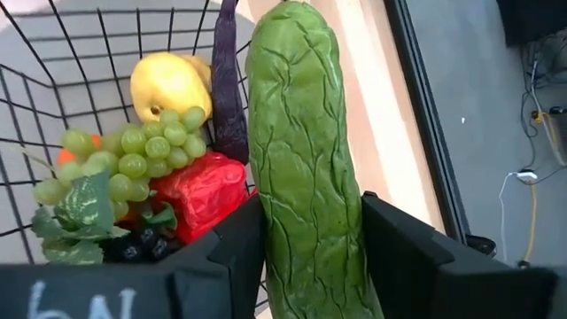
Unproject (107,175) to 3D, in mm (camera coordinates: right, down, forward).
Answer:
(-108, 10, 173)

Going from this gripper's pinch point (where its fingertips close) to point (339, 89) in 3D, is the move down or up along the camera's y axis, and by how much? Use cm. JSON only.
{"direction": "up", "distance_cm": 4.0}

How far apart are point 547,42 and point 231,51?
3240 millimetres

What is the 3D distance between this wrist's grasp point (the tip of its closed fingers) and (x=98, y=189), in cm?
13.0

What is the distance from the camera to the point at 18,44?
248 mm

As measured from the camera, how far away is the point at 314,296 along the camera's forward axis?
0.09 meters

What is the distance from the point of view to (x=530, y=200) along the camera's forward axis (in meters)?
2.29

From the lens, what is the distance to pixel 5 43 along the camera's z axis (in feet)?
0.80

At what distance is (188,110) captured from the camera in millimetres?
235

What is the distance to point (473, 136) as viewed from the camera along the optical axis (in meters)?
2.02

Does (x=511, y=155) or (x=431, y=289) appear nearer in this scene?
(x=431, y=289)

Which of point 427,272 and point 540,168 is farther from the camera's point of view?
point 540,168

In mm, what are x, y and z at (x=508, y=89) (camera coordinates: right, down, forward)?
(1775, -548, 2248)

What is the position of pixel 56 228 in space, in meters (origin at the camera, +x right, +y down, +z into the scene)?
(-0.146, 0.044, 0.180)

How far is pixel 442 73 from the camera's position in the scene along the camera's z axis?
191.1 centimetres

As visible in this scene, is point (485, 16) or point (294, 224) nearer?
point (294, 224)

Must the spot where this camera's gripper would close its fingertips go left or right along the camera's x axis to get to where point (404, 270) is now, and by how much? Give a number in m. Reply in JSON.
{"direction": "right", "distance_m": 0.019}

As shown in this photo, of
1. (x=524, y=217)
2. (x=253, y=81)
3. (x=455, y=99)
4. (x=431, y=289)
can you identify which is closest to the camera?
(x=431, y=289)

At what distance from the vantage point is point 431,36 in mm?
1878

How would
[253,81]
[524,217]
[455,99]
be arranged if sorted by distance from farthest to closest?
[524,217], [455,99], [253,81]

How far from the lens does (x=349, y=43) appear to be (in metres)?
0.42

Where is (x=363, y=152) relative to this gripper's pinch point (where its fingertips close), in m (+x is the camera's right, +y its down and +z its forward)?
(0.105, -0.027, 0.311)

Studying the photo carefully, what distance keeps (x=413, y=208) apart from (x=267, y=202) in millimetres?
430

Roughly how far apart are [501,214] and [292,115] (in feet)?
8.62

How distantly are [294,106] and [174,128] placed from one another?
159mm

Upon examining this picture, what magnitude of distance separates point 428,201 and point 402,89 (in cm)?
19.0

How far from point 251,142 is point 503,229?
8.721 feet
